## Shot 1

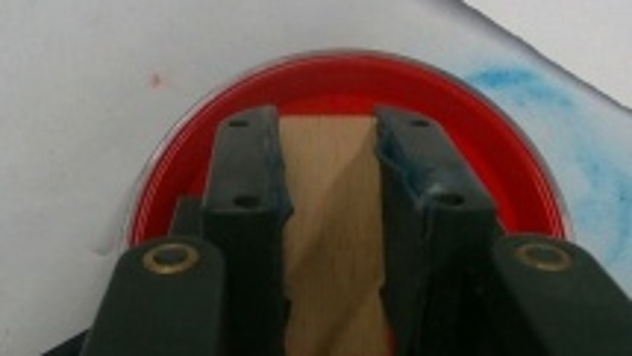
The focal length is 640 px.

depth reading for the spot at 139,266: 7.4 centimeters
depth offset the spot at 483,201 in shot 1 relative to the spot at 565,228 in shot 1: -2.9 centimeters
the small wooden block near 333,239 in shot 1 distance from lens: 9.8 centimeters
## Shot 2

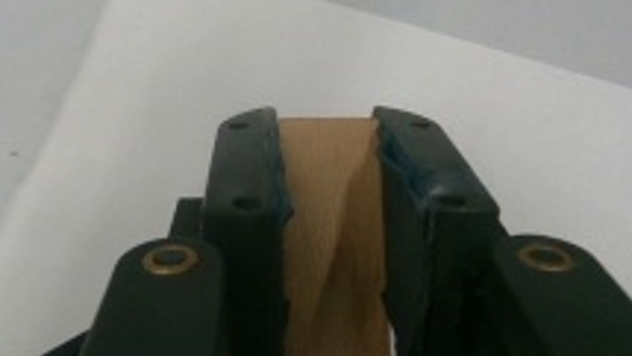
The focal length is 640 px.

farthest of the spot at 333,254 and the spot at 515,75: The spot at 515,75
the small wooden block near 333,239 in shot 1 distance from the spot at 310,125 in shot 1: 1.8 centimeters
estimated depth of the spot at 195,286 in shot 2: 7.1 centimeters
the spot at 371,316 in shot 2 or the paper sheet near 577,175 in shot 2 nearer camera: The spot at 371,316 in shot 2
